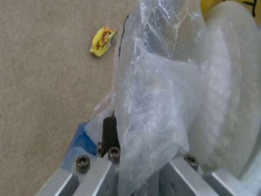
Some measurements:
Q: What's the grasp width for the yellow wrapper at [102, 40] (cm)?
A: Maybe 5.3 cm.
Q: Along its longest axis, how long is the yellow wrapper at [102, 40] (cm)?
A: It comes to about 8.9 cm.
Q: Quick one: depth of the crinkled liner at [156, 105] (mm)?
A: Around 96 mm.
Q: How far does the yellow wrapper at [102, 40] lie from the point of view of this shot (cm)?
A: About 47.0 cm.
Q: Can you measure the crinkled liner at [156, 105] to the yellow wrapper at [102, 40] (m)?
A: Looks like 0.410 m.
